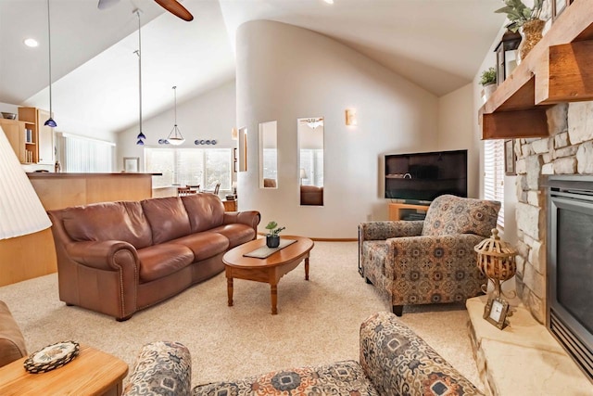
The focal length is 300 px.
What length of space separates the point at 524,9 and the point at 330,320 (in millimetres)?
2370

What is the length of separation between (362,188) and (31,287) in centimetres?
470

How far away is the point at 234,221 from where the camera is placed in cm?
439

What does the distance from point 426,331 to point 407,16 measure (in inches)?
133

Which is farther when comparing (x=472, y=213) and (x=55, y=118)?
(x=55, y=118)

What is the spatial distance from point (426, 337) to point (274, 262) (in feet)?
4.14

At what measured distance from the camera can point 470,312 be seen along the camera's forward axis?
2.03 meters

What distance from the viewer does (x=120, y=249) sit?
7.95 ft

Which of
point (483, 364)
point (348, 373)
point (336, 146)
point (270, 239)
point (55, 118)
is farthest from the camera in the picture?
point (55, 118)

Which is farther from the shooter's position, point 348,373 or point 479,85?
point 479,85

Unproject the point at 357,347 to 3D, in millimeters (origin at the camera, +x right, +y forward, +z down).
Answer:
(412, 2037, 1013)

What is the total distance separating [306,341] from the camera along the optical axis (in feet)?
6.98

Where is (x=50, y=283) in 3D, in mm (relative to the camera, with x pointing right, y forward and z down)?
(-2774, 3383, 961)

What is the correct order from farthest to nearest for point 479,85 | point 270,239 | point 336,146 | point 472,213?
point 336,146, point 479,85, point 270,239, point 472,213

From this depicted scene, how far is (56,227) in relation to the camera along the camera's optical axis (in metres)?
2.64

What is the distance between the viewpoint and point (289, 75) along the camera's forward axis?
17.8 ft

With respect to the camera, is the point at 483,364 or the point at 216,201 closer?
the point at 483,364

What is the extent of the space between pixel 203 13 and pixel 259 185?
3.30 metres

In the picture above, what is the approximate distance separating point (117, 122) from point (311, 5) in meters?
6.96

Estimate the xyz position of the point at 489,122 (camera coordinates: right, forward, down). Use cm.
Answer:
(115, 179, -45)

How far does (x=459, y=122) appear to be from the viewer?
4.78 metres

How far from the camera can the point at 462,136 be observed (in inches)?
185

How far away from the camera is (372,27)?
4.16m
